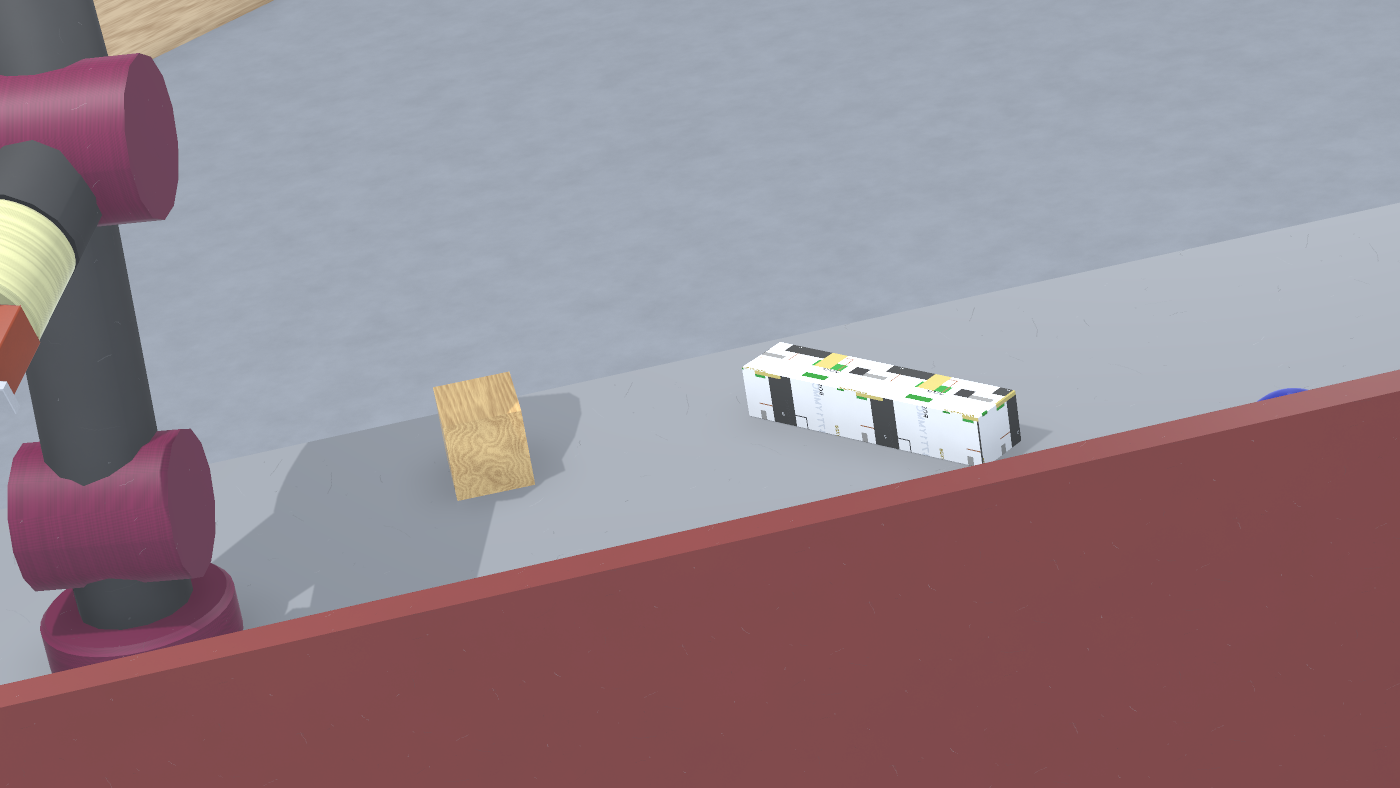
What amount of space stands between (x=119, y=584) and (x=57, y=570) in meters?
0.04

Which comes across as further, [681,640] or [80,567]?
[80,567]

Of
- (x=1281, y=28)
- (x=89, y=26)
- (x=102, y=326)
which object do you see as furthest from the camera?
(x=1281, y=28)

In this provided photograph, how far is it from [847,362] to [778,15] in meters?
3.00

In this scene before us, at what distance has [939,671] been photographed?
1.49 m

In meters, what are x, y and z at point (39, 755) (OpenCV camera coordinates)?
(-0.281, 0.154, 1.423)

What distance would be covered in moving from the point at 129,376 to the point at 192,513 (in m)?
0.10

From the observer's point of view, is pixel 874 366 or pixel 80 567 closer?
pixel 80 567

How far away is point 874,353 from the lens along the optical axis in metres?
2.30

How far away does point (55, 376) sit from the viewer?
1.97 metres

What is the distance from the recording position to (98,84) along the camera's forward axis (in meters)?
1.80

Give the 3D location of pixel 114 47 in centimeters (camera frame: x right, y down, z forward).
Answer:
(-93.6, -55.4, 534.6)

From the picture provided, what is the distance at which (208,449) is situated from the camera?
4.03 m

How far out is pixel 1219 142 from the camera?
14.534 feet

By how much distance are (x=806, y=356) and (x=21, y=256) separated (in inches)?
25.21

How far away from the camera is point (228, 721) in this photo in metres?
1.43

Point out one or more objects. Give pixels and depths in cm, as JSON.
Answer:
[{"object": "box", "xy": [882, 404], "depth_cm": 215.7}]

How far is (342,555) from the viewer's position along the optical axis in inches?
84.56
